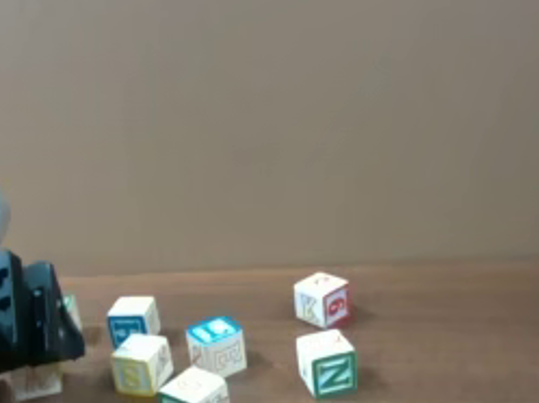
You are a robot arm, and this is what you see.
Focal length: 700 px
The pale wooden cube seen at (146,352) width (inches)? 1.5
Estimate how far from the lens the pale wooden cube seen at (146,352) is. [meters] 0.467
